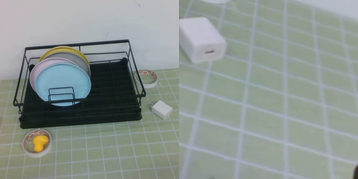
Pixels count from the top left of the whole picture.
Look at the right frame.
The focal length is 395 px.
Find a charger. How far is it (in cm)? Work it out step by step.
Pixel: (200, 39)
Opposite edges: (184, 18), (214, 60)
Apparent size = √((214 - 184)² + (60 - 18)²) = 52 px
Actual size ≈ 6.6 cm
Depth = focal length · actual size / apparent size = 395 · 6.6 / 52 = 50.1 cm
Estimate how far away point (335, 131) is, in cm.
47.0
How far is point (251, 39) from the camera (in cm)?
56.9
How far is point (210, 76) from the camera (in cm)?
48.0
